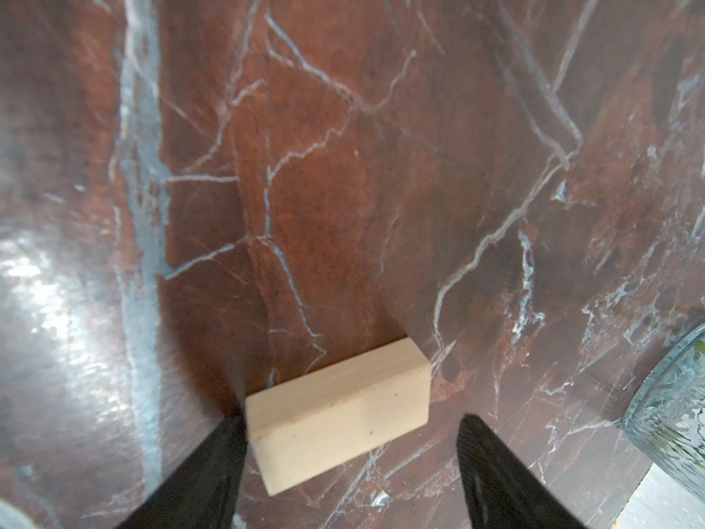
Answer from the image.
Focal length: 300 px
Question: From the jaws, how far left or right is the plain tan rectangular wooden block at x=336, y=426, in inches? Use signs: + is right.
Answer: -0.2

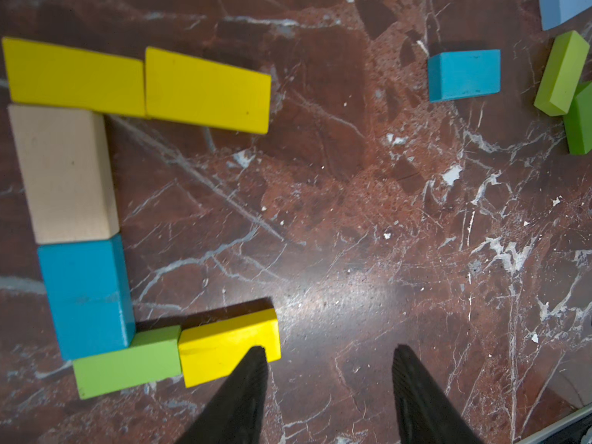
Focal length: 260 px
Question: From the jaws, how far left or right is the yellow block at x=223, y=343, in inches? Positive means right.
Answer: -2.7

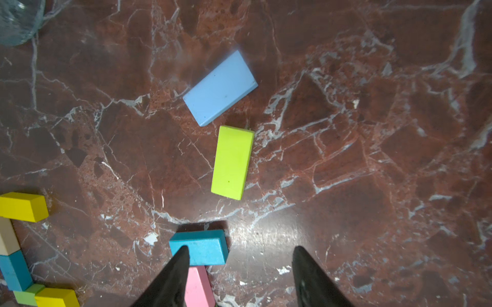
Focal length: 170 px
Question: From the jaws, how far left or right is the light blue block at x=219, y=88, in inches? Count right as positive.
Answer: -0.7

